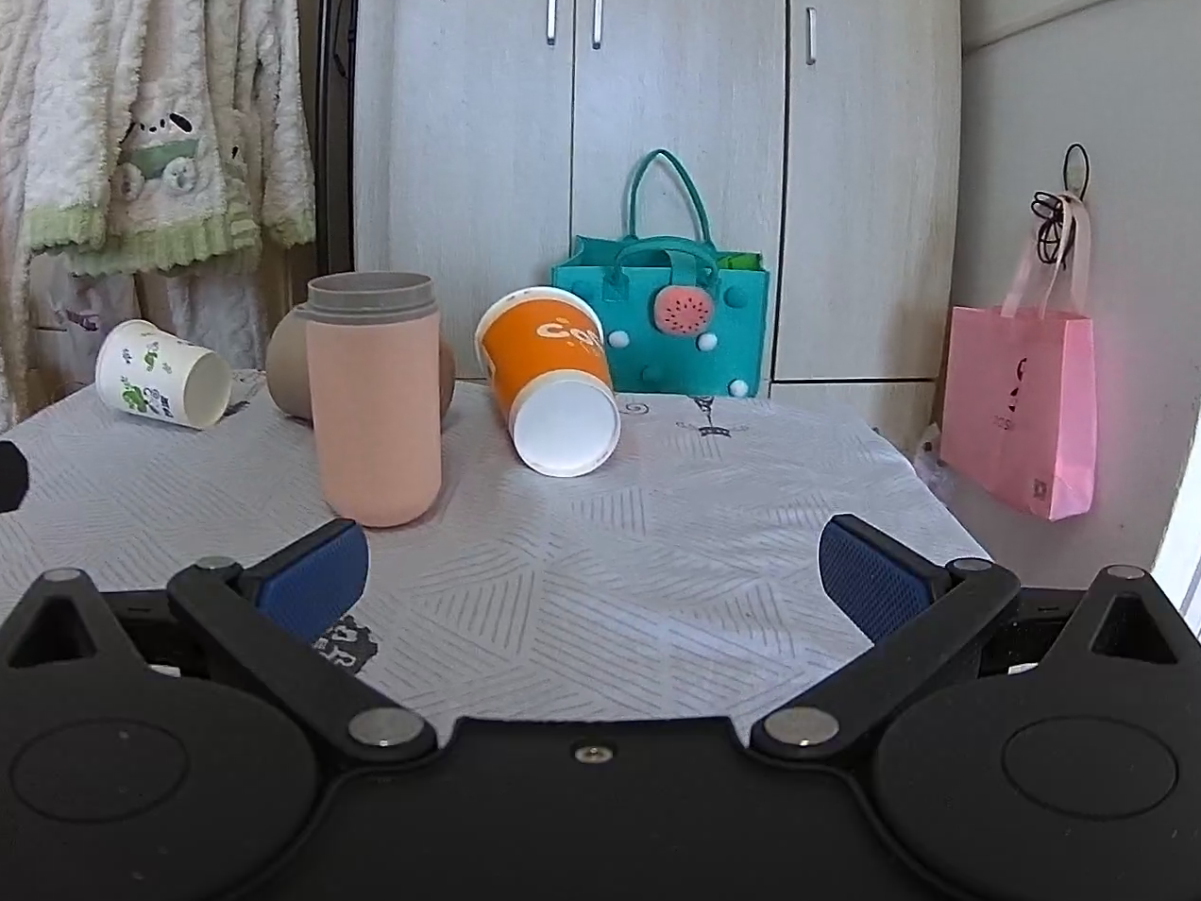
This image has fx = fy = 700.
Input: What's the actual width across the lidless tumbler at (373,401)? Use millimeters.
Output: 61 mm
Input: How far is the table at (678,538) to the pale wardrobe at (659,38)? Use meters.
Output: 0.929 m
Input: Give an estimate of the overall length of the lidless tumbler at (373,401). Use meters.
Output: 0.120 m
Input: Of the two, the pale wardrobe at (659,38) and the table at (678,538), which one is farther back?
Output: the pale wardrobe
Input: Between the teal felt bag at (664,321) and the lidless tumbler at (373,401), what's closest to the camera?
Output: the lidless tumbler
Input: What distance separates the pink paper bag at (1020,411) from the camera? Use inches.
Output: 32.7 in
